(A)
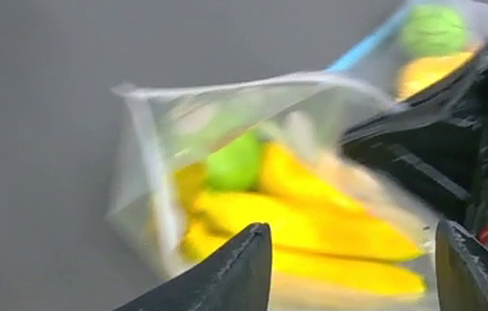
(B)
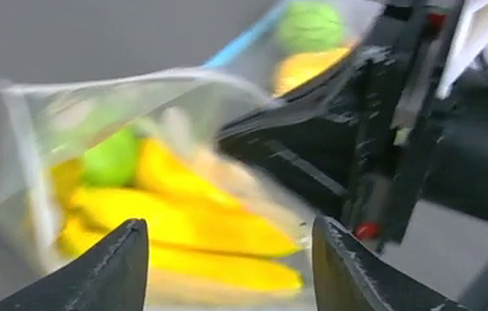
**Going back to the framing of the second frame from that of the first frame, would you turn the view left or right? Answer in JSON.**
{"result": "right"}

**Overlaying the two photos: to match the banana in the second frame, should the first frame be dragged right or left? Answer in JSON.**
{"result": "left"}

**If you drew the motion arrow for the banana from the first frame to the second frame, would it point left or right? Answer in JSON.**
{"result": "left"}

